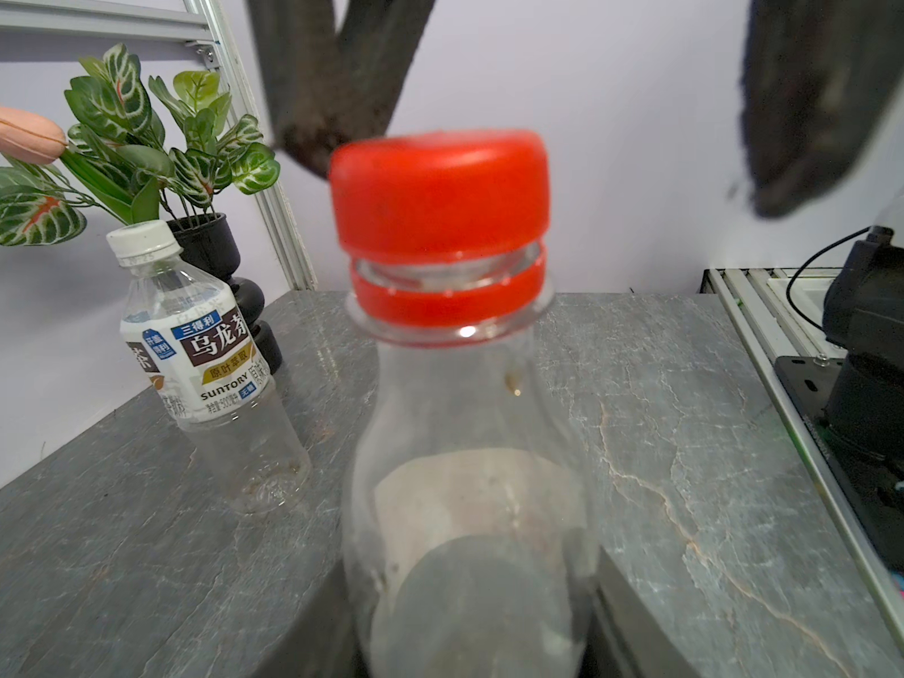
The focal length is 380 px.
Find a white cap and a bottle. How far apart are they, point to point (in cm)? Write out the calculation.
White cap: pixel (144, 242), depth: about 21.6 cm
Bottle: pixel (182, 325), depth: about 22.4 cm
Offset across the image: about 4.7 cm
Depth offset = 22.4 - 21.6 = 0.8 cm
Distance = sqrt(offset across the image^2 + depth offset^2) = sqrt(4.7^2 + 0.8^2) = 4.8 cm
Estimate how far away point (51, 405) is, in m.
0.438
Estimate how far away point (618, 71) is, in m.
0.476
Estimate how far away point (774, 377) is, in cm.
35.8
